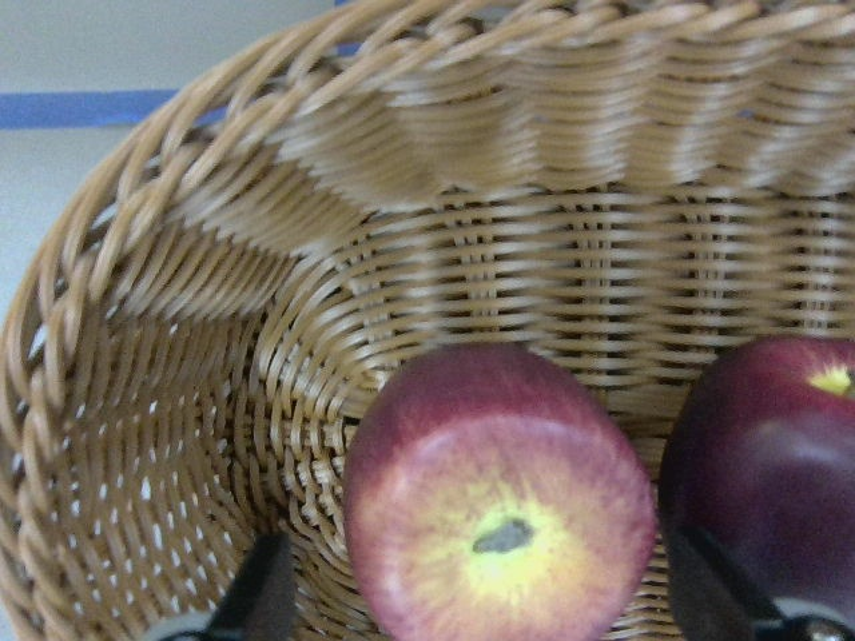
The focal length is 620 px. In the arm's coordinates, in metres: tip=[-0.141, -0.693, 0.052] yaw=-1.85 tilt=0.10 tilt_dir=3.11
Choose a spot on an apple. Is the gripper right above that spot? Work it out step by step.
Apple: pixel (500, 513)
Spot straight below the gripper: (475, 544)
Gap right in the image ≈ 0.003 m
Gap up in the image ≈ 0.023 m
Image right, in the arm's axes = (cos(yaw), sin(yaw)) = (cos(-1.85), sin(-1.85)) = (-0.276, -0.961)
Image up, in the arm's axes = (-sin(yaw), cos(yaw)) = (0.961, -0.276)
Move = gap right × image right + gap up × image up = 0.003 × (-0.276, -0.961) + 0.023 × (0.961, -0.276) = (0.021, -0.009) m
Target = tip + move = (-0.141, -0.693) + (0.021, -0.009) = (-0.120, -0.702) m
Length of the move = √(0.021² + (-0.009)²) = 0.023 m
Lined up (within 0.02 m)? 0.023 ≥ 0.02, so no
